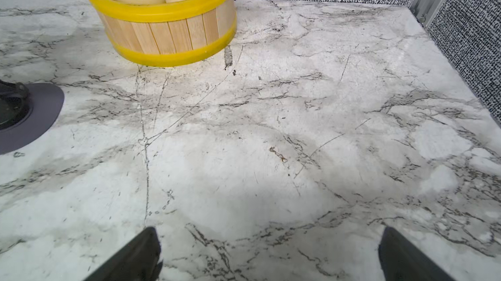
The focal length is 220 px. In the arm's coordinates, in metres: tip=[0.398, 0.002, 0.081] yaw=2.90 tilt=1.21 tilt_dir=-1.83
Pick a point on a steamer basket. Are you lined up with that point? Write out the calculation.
Steamer basket: at (172, 34)
Spot straight below the gripper: (267, 275)
Gap right in the image ≈ -0.106 m
Gap up in the image ≈ 0.193 m
Image right, in the arm's axes = (cos(yaw), sin(yaw)) = (cos(2.90), sin(2.90)) = (-0.971, 0.239)
Image up, in the arm's axes = (-sin(yaw), cos(yaw)) = (-0.239, -0.971)
Move = gap right × image right + gap up × image up = -0.106 × (-0.971, 0.239) + 0.193 × (-0.239, -0.971) = (0.057, -0.213) m
Goal = tip + move = (0.398, 0.002) + (0.057, -0.213) = (0.455, -0.211) m
Distance to move = √(0.057² + (-0.213)²) = 0.220 m
Lined up (within 0.02 m)? 0.220 ≥ 0.02, so no
